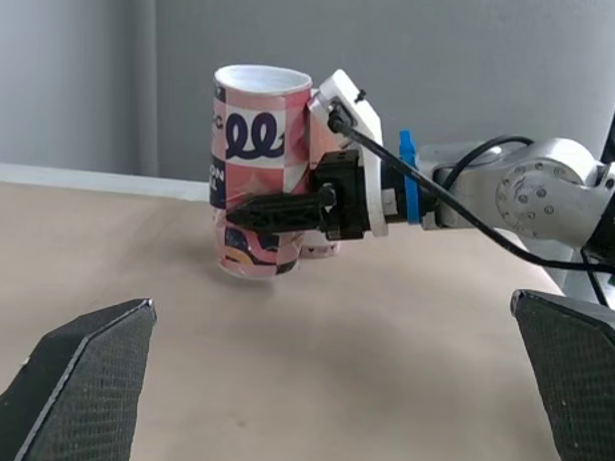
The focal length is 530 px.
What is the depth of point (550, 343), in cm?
9.0
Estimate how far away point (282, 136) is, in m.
0.372
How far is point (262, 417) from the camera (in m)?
0.286
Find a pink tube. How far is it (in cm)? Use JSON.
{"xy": [261, 167], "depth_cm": 38.1}
